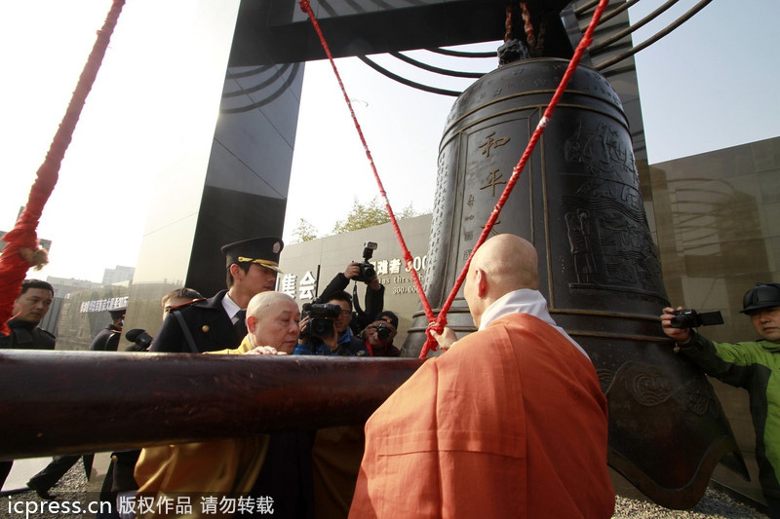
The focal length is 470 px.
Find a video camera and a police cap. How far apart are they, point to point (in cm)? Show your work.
Video camera: pixel (694, 318), depth ≈ 160.9 cm
Police cap: pixel (254, 251), depth ≈ 236.4 cm
Offset across the image ≈ 174.1 cm
Depth offset = 236.4 - 160.9 = 75.5 cm
Total distance = sqrt(offset across the image^2 + depth offset^2) = sqrt(174.1^2 + 75.5^2) = 189.8 cm
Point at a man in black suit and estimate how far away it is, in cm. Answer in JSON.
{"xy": [225, 304], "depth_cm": 216.0}
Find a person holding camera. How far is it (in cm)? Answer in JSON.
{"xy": [370, 288], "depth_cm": 336.6}
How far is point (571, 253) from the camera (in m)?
1.738
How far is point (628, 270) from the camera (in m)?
1.772
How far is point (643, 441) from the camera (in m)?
1.462
